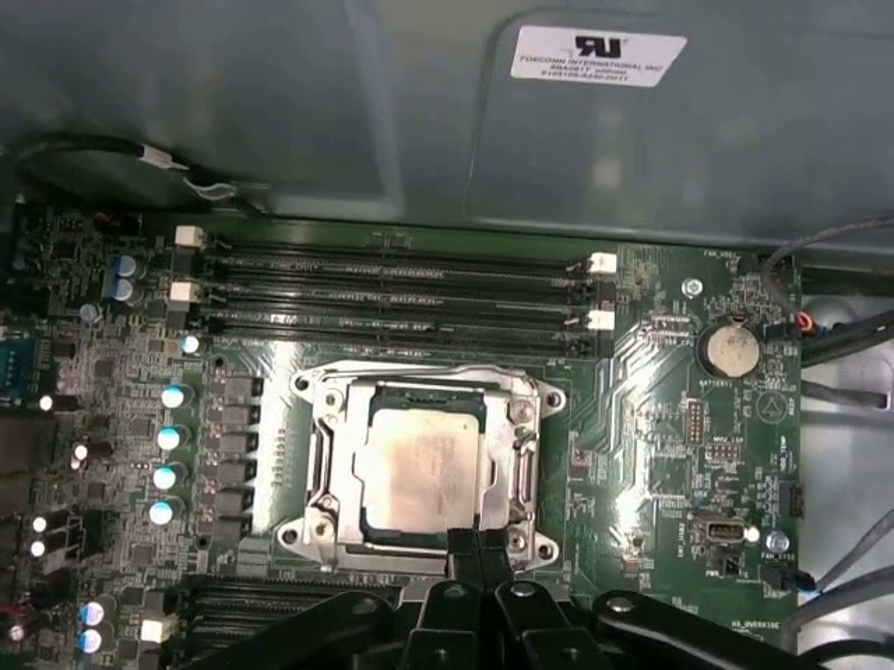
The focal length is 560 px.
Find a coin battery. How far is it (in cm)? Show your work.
Position in the image: (731, 349)
Endpoints: (707, 327), (751, 372)
Size in pixels = sqrt((751 - 707)^2 + (372 - 327)^2) = 63 px
True size ≈ 2.3 cm
Distance from the camera = focal length * true size / size in pixels = 560 * 2.3 / 63 = 20.4 cm
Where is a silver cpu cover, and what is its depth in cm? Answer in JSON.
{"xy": [421, 381], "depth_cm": 20.5}
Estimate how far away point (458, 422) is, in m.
0.20
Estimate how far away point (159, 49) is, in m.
0.12
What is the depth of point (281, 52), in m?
0.11
